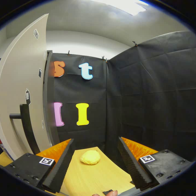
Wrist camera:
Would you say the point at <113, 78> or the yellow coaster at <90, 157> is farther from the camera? It would be the point at <113, 78>.
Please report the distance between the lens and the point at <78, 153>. I'd estimate 62.0 cm.
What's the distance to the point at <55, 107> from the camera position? Roughly 78.7 cm from the viewpoint.
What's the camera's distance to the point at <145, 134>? About 54.7 cm.
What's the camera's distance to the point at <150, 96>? It's roughly 54.8 cm from the lens.
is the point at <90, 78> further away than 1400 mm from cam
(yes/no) no
